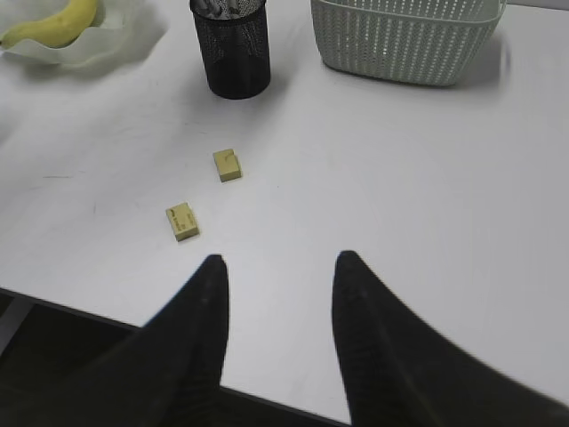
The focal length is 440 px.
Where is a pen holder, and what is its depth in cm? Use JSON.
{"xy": [231, 50], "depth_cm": 45.6}
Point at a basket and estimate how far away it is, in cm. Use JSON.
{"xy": [404, 35], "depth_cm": 45.2}
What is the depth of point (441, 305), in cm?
33.7
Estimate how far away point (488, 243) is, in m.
0.369
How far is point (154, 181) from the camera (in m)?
0.428
